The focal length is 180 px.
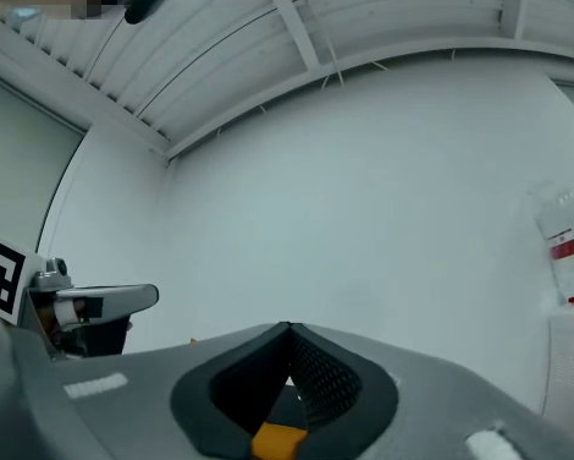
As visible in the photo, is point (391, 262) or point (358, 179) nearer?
point (391, 262)

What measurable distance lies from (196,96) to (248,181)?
3.430ft

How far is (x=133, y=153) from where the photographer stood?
147.7cm

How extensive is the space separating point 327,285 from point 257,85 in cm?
162.8

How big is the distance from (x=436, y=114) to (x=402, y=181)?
526 mm

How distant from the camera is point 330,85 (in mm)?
1217

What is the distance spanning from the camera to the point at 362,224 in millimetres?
807

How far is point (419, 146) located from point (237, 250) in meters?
1.164

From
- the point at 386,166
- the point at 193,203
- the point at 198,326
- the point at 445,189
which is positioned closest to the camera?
the point at 445,189

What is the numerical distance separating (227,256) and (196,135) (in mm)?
1293

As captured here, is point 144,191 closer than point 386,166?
No

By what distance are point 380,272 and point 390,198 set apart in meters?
0.341

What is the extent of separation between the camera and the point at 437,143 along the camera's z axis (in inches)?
29.05

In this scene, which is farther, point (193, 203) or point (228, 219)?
point (193, 203)

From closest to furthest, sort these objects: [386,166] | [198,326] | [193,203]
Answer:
[386,166] < [198,326] < [193,203]

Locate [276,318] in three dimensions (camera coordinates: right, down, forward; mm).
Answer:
(-52, 432, 843)

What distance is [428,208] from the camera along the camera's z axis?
0.688m

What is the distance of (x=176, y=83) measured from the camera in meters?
1.223

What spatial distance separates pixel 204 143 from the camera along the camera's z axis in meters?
1.730

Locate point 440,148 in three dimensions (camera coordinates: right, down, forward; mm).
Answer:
(766, -416, 725)

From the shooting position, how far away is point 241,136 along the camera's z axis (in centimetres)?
146.3

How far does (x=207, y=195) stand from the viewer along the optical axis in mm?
1406

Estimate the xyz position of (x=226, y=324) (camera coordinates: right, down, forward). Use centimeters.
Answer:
(-34.9, 54.2, 95.9)
